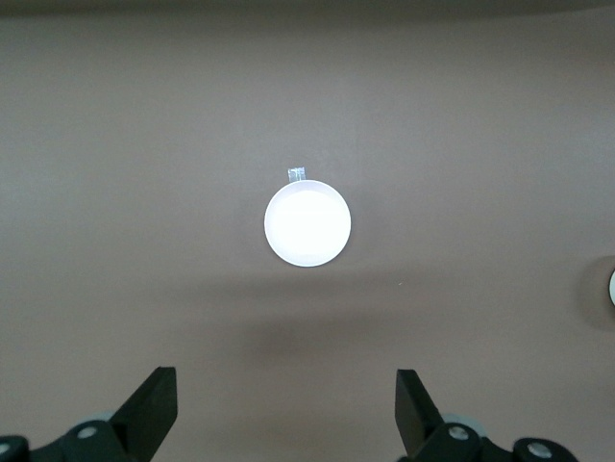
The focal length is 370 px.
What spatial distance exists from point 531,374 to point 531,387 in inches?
0.79

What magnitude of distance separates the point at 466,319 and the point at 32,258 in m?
0.667

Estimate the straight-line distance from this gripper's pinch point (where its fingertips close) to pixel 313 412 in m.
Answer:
0.467

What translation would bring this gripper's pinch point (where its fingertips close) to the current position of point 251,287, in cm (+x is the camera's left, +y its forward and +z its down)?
(7.9, 39.9, 1.6)

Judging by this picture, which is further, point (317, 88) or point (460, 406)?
point (460, 406)

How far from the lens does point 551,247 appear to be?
0.559 m

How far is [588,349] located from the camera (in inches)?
22.51

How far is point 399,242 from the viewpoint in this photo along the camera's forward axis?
1.832 ft

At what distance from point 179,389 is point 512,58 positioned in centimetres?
70.4

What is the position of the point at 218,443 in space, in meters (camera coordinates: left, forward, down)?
(0.145, 0.583, 0.328)

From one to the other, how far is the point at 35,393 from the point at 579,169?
0.899 meters

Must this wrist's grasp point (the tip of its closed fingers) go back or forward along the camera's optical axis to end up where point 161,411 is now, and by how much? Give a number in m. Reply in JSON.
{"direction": "back", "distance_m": 0.030}

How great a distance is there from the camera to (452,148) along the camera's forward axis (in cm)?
54.7

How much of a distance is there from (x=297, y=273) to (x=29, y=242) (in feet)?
1.338

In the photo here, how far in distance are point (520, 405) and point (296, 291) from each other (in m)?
0.395

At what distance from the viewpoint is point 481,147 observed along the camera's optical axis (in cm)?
54.7

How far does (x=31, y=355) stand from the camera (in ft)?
1.875

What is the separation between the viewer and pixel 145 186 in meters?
0.550

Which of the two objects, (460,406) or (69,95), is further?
(460,406)

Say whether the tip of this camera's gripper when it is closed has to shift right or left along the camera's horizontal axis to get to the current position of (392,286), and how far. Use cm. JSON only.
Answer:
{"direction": "right", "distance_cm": 13.4}

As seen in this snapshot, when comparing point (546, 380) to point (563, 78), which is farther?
point (546, 380)

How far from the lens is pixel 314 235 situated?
55.1cm

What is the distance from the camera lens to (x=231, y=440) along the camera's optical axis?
1.912ft

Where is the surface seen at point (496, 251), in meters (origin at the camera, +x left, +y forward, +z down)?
(-0.280, 0.559, 0.025)

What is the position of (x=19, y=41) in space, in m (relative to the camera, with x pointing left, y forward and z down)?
(0.418, 0.534, -0.278)
